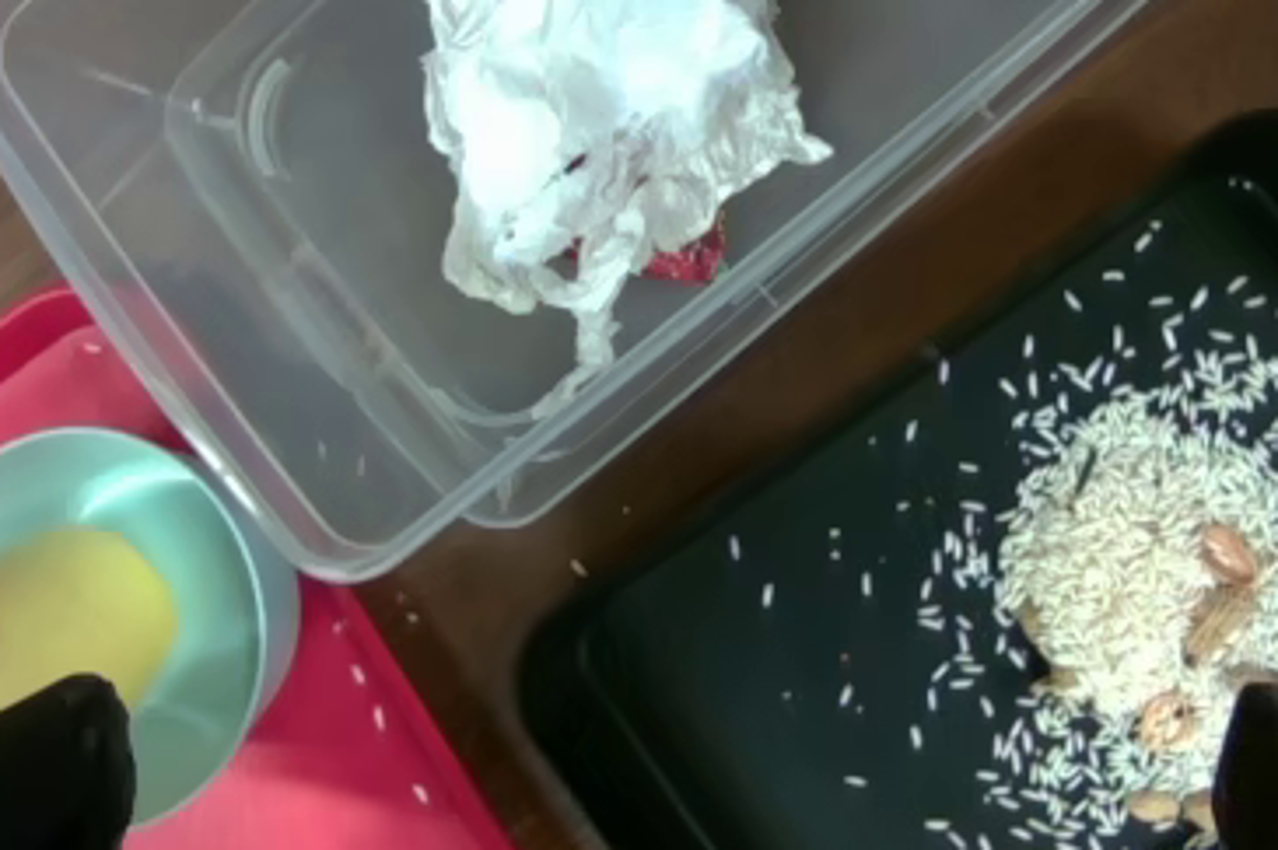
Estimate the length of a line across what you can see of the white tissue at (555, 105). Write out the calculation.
True size ≈ 9.9 cm
Opposite edges: (440, 149), (767, 25)
Size in the image = √((767 - 440)² + (149 - 25)²) = 350 px
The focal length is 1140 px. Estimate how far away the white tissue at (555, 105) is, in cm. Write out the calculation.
Depth = focal length × true size / size in the image = 1140 × 9.9 / 350 = 32.2 cm
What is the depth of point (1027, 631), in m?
0.334
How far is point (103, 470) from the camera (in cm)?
34.1
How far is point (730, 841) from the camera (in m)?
0.347
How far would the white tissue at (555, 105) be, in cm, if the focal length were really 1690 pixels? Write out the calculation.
Depth = focal length × true size / size in the image = 1690 × 9.9 / 350 = 47.8 cm
